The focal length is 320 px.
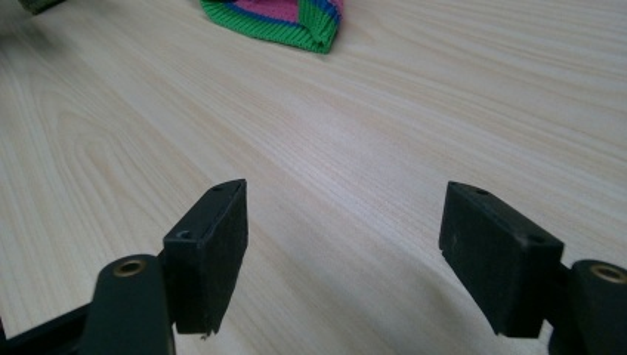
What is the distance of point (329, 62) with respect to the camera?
7.83 inches

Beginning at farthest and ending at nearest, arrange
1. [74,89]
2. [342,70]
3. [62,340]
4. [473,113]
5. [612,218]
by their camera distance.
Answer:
[74,89]
[342,70]
[473,113]
[612,218]
[62,340]

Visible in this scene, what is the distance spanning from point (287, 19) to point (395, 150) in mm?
142

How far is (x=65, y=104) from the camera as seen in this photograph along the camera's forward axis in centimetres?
23.3

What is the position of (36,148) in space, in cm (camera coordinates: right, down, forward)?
(-18.1, -1.9, 20.8)

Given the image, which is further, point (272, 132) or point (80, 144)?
point (80, 144)

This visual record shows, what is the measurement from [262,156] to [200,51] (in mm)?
124

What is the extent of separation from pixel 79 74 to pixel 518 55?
308mm

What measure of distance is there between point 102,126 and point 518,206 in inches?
9.33

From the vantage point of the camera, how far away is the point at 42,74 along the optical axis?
0.871ft

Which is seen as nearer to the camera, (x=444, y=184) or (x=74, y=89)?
(x=444, y=184)

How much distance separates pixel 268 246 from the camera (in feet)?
0.446

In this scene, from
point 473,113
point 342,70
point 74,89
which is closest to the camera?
point 473,113

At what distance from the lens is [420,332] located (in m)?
0.107

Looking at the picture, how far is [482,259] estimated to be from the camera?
3.05 inches

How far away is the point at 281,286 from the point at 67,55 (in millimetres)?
294

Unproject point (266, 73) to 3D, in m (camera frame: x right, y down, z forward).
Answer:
(-0.029, -0.067, 0.205)

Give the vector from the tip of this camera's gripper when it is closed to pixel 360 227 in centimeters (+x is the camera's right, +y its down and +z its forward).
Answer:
(1.1, 1.4, 2.0)

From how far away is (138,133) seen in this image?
0.196 meters

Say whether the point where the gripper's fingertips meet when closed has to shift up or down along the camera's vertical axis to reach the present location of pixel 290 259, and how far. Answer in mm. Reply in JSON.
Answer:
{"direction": "down", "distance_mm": 27}

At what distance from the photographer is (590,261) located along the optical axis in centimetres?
6.3

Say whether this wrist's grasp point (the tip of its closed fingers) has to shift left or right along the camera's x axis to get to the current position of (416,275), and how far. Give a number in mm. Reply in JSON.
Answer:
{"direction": "right", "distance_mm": 29}

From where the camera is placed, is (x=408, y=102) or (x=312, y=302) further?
(x=408, y=102)

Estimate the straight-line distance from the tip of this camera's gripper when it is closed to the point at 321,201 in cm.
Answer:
3.2

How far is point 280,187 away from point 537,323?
0.109 m

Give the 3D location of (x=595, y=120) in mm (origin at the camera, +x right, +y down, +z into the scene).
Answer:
(123, -25, 139)

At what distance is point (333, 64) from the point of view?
0.647 feet
